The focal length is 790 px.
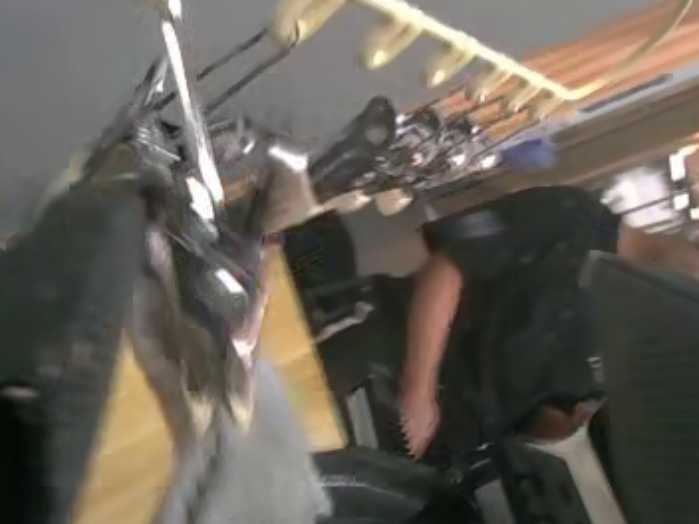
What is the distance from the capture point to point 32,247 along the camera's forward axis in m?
0.081

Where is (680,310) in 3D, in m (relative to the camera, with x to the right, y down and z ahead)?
(0.038, 0.005, 0.093)

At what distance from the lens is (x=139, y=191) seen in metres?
0.099

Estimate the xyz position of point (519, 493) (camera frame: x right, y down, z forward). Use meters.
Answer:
(0.042, 0.057, 0.203)

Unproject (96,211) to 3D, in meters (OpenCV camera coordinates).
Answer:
(-0.029, -0.006, 0.089)

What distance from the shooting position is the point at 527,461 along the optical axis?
205 mm

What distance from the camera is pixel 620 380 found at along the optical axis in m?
0.102

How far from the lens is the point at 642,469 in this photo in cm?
9.4

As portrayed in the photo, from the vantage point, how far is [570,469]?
19.7 cm

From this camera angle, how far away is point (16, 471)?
0.226 feet

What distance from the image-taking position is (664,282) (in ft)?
0.322

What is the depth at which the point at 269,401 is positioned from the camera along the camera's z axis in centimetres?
12.0
